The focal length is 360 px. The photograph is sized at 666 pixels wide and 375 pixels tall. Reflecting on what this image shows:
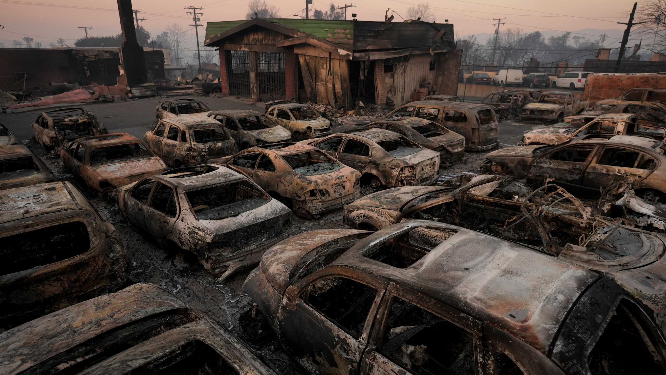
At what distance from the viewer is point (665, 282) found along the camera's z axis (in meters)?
3.34

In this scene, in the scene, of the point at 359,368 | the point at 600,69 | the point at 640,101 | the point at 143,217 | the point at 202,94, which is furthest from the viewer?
the point at 600,69

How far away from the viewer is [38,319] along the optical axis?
2895 mm

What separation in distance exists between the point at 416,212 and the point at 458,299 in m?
2.80

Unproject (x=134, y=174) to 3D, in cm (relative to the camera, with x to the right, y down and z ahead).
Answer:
(-418, -28, 758)

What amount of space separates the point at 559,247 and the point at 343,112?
14968 millimetres

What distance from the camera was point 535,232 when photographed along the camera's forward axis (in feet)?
15.4

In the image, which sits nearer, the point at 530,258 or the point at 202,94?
the point at 530,258

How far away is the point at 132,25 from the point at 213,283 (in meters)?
29.0

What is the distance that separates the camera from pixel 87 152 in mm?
7973

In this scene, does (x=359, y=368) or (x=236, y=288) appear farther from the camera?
(x=236, y=288)

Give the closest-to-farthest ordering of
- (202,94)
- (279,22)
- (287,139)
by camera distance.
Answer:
1. (287,139)
2. (279,22)
3. (202,94)

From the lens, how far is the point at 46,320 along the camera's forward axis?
9.36 feet

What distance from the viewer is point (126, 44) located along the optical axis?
26.6m

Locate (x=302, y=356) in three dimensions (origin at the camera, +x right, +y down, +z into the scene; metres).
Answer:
(-0.27, 1.52, 3.26)

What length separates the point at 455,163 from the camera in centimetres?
1061

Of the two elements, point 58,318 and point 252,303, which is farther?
point 252,303

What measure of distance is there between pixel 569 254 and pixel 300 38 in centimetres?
1686

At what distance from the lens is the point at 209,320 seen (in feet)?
9.55

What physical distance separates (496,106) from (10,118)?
24.5 metres

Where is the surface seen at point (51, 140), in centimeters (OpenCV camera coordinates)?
(-862, -143, 1106)

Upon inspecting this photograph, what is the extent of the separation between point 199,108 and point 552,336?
14.2 metres

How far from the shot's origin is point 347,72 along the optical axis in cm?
1766
